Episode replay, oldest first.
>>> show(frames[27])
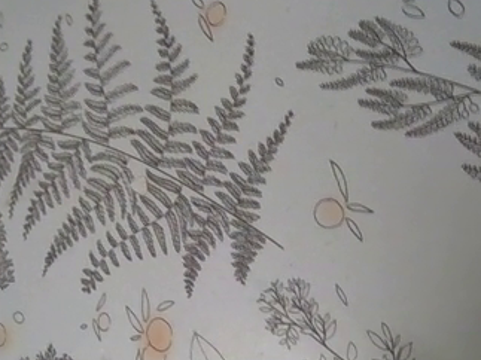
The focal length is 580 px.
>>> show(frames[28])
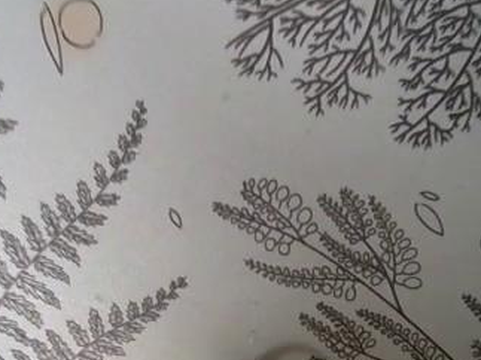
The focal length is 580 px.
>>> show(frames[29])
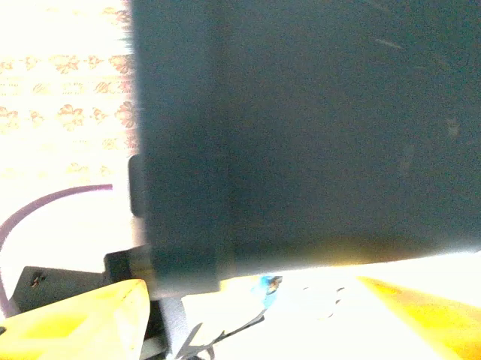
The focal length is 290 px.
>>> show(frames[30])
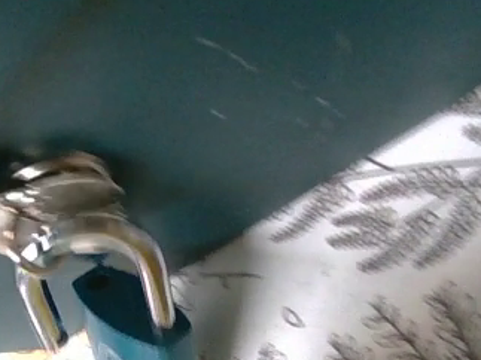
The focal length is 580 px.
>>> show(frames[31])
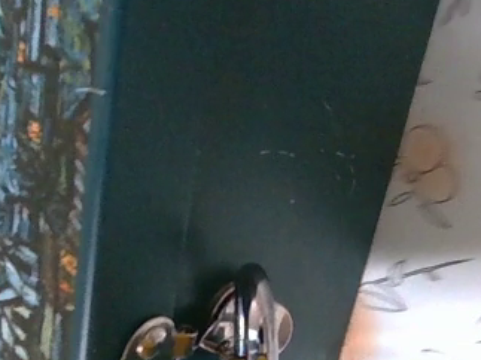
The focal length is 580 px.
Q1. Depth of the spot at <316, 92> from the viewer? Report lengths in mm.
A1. 88 mm.

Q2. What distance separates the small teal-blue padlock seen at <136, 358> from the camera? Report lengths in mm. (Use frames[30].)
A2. 86 mm.

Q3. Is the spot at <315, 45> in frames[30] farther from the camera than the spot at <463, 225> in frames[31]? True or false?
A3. False.

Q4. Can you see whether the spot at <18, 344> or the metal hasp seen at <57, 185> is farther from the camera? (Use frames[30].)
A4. The spot at <18, 344>.

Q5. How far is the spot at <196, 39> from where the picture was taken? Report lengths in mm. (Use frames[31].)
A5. 68 mm.

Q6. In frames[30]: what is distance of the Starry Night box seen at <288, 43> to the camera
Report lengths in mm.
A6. 66 mm.

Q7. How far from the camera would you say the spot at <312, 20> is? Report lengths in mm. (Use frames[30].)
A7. 64 mm.

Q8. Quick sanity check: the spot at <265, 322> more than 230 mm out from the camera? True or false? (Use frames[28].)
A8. False.

